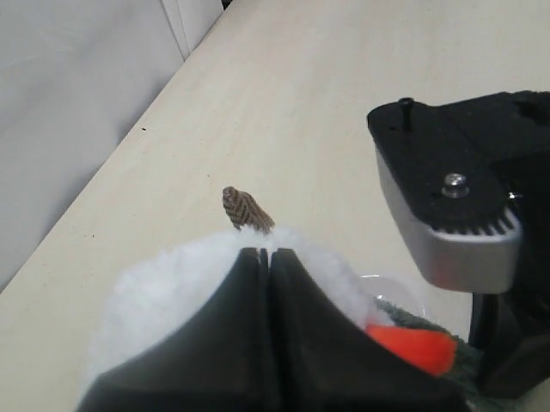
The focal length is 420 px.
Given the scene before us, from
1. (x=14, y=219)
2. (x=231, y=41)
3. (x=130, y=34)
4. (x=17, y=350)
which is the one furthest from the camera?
(x=231, y=41)

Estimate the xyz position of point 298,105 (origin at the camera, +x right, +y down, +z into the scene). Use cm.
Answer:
(3.0, -9.5, 49.1)

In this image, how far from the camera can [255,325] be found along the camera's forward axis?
76 millimetres

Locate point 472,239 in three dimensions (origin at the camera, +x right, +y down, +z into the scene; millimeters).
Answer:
(47, 12, 102)

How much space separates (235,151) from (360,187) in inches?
5.94

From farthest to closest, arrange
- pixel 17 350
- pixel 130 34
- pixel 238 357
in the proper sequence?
pixel 130 34, pixel 17 350, pixel 238 357

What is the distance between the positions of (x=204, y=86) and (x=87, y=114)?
160mm

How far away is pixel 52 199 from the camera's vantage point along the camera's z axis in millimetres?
457

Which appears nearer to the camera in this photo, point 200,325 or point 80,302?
point 200,325

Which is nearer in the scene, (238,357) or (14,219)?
(238,357)

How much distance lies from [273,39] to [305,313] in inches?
23.80

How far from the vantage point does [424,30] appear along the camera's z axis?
0.531 m

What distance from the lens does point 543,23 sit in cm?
47.3

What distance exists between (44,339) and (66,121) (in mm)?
234

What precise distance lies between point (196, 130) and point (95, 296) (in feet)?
0.737

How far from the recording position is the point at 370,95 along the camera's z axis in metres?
0.467

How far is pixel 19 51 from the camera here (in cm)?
40.8

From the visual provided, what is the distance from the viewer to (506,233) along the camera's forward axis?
0.329 feet

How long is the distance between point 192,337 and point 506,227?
0.250ft

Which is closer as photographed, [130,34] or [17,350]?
[17,350]

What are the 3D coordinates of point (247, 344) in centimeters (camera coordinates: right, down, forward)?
(-0.4, 2.5, 6.9)

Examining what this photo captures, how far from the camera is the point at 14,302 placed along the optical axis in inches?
15.17

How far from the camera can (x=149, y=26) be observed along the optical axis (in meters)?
0.590
